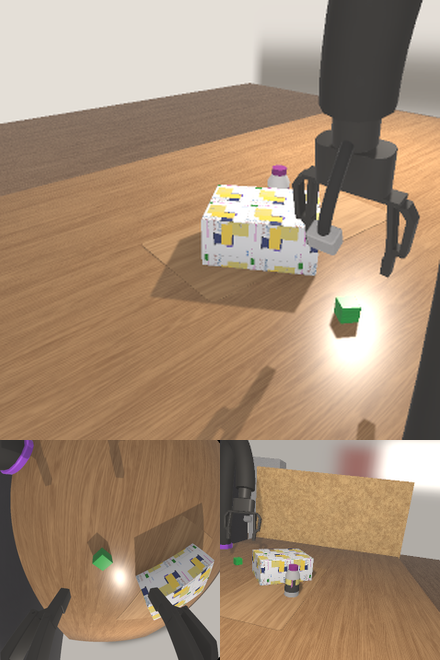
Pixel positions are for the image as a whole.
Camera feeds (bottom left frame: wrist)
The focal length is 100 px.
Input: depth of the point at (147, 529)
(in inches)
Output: 7.0 in
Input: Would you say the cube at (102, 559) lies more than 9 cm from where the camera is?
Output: yes
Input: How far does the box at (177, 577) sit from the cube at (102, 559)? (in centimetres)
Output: 16.2 cm
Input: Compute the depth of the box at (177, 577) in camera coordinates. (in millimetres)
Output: 167 mm
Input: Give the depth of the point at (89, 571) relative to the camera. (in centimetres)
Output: 21.5 cm
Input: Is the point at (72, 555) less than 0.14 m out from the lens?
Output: no
